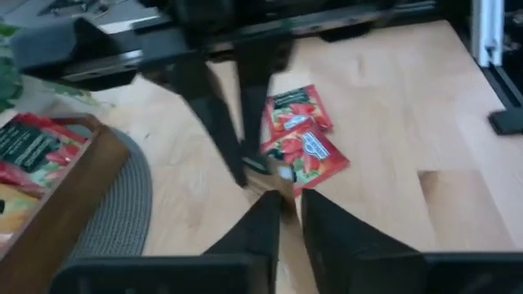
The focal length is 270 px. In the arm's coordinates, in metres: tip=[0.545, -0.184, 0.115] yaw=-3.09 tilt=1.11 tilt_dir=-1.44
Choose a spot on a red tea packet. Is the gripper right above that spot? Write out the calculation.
Red tea packet: at (302, 147)
Spot straight below the gripper: (301, 282)
Error right in the picture ~ 0.013 m
Error up in the picture ~ 0.124 m
Picture right, in the arm's axes = (cos(yaw), sin(yaw)) = (cos(-3.09), sin(-3.09)) = (-0.999, -0.052)
Picture up, in the arm's axes = (-sin(yaw), cos(yaw)) = (0.052, -0.999)
Move = error right * picture right + error up * picture up = 0.013 * (-0.999, -0.052) + 0.124 * (0.052, -0.999) = (-0.007, -0.125) m
Goal = tip + move = (0.545, -0.184) + (-0.007, -0.125) = (0.538, -0.309) m
Length of the move = sqrt((-0.007)**2 + (-0.125)**2) = 0.125 m
Lined up (within 0.02 m)? 0.125 >= 0.02, so no
